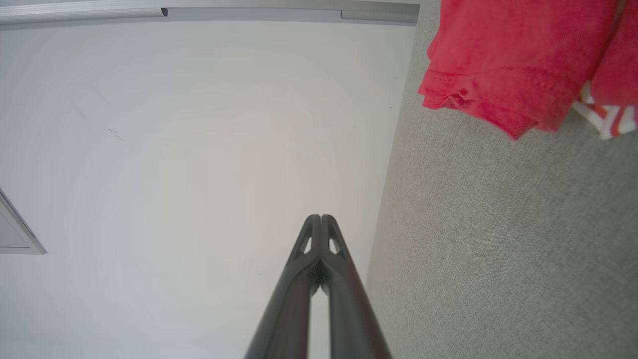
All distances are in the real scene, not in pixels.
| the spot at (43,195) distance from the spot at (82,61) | 39.2 cm |
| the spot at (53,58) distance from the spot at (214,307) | 83.2 cm |
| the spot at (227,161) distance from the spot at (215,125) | 9.2 cm |
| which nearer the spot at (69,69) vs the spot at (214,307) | the spot at (69,69) |
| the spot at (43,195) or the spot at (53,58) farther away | the spot at (43,195) |
